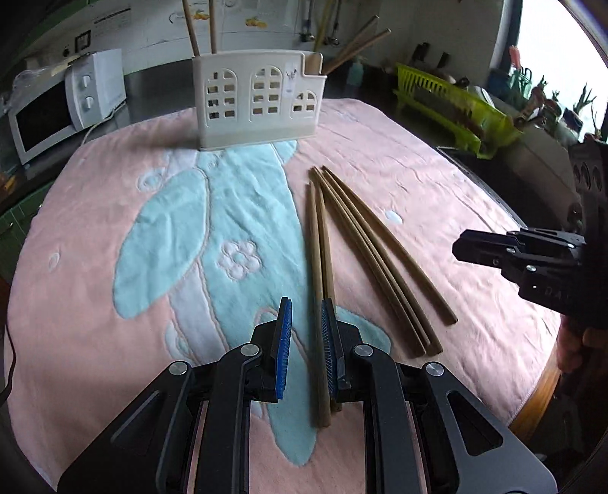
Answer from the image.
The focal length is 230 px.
distance from camera to the point at column 438, row 251 in inches?
Answer:
Maybe 9 inches.
Taking the point at column 430, row 167 as the reference, how far behind it is the point at column 348, row 72 in depth in inches?
Answer:
Approximately 20 inches.
Between the point at column 330, row 271 and the point at column 260, row 138, what's closest to the camera?
Answer:
That's the point at column 330, row 271.
Please compare the point at column 227, row 240 and the point at column 230, row 116 and say which is nearer to the camera.
Answer:
The point at column 227, row 240, I think.
